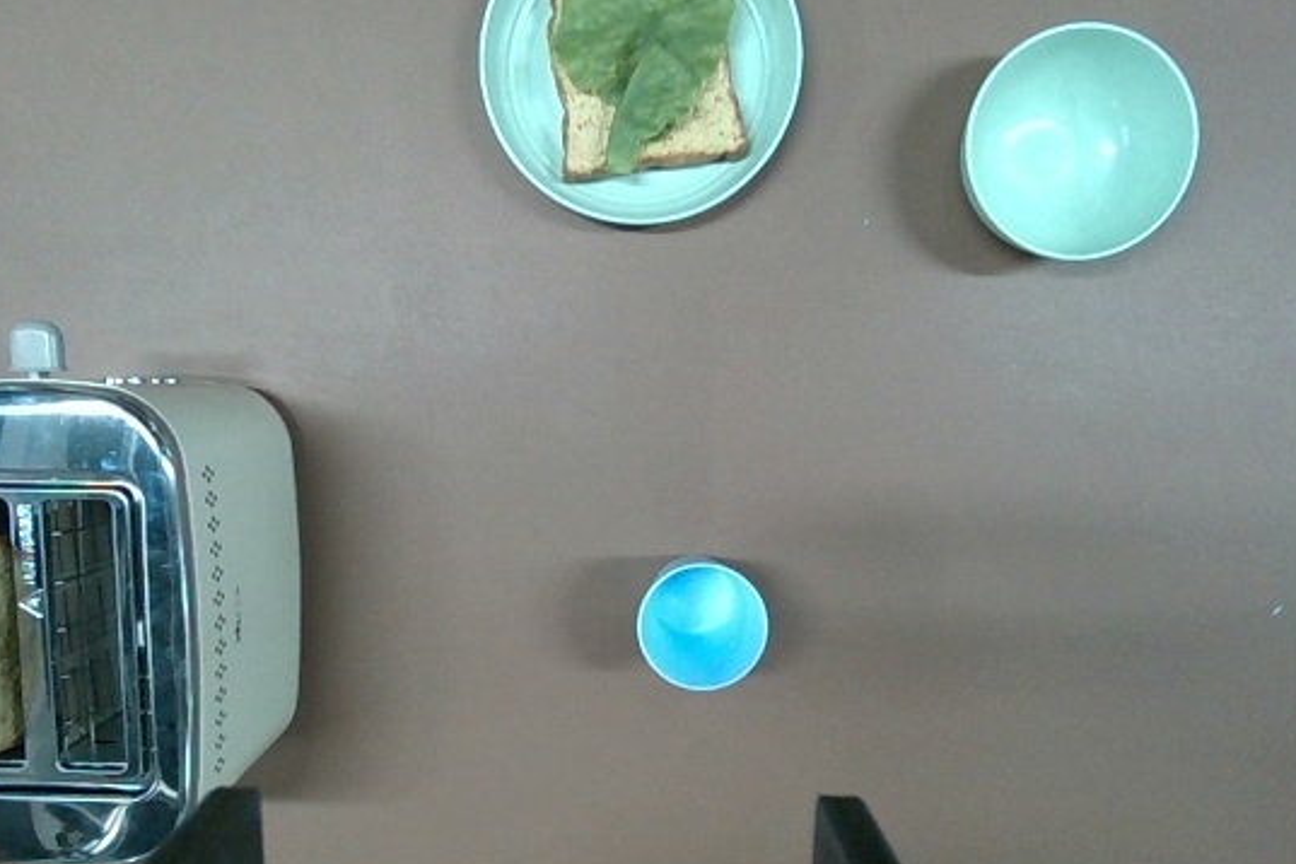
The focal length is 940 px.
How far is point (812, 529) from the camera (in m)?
0.63
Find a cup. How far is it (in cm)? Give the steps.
Location: (701, 626)
Edges: (703, 558), (703, 689)
Apparent size = 689 - 558 = 131 px
Real size ~ 8.5 cm
Depth = focal length * real size / apparent size = 940 * 8.5 / 131 = 61.0 cm
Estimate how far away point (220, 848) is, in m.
0.14
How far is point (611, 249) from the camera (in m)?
0.61
